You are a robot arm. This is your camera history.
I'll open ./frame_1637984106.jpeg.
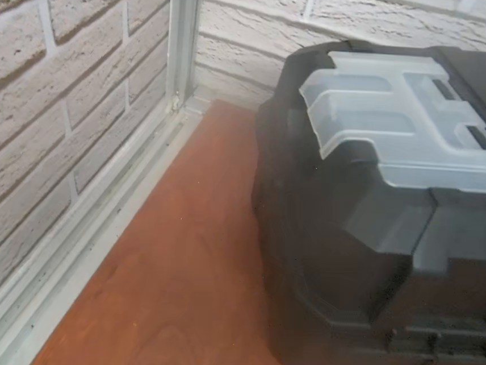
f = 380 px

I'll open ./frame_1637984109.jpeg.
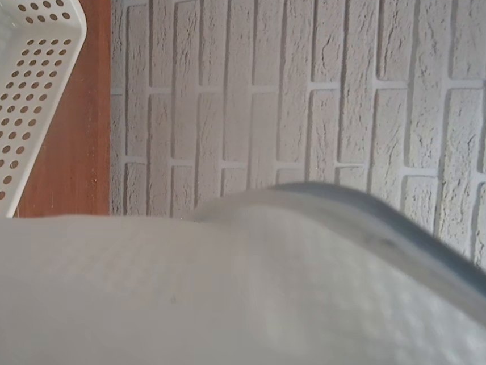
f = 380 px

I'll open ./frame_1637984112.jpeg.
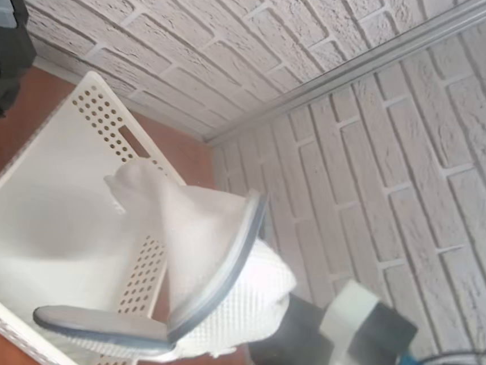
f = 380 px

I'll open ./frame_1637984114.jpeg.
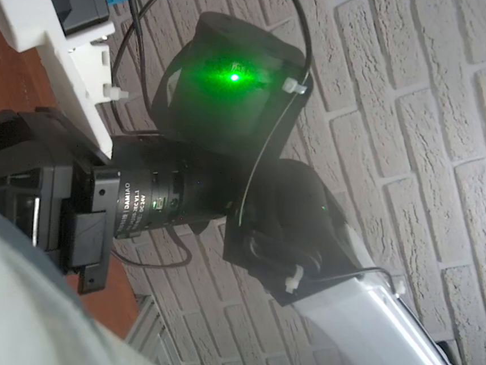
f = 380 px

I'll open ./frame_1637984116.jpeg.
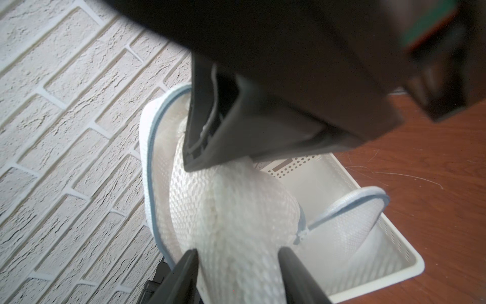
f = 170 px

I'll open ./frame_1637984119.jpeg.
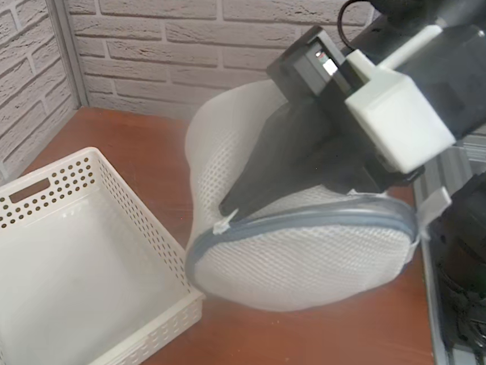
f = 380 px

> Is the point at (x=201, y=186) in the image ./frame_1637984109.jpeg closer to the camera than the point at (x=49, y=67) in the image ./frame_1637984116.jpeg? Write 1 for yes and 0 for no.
0
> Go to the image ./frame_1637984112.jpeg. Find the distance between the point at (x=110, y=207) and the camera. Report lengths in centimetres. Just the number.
59.1
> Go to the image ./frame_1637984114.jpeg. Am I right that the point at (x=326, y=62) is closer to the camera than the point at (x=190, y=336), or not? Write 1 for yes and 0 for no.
1
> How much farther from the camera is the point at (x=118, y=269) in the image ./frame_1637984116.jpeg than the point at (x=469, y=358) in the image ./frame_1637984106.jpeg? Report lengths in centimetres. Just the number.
23.7
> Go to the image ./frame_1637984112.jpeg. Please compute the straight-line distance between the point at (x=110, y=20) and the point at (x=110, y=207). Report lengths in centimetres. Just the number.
27.6
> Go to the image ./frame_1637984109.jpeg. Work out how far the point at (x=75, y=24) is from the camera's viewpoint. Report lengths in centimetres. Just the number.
37.3
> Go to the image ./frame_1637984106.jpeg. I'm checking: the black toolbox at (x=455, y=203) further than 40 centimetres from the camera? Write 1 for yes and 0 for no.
0
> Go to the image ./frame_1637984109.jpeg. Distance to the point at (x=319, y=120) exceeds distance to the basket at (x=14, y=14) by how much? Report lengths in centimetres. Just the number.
26.3
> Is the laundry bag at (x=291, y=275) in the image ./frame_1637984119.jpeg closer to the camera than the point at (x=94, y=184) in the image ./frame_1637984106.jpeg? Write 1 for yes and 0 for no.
1
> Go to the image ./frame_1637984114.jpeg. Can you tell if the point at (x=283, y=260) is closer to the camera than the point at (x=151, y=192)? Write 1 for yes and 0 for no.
0
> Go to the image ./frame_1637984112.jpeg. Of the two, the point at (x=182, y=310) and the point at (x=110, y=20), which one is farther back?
point at (x=110, y=20)
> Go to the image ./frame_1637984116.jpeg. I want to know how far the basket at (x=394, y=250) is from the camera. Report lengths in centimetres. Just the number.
32.3
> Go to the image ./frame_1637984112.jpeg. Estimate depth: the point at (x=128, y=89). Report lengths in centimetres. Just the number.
72.5
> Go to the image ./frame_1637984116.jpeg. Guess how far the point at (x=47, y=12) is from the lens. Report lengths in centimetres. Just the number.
31.7
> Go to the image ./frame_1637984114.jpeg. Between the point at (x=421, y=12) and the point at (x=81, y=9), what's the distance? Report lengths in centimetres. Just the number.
52.2
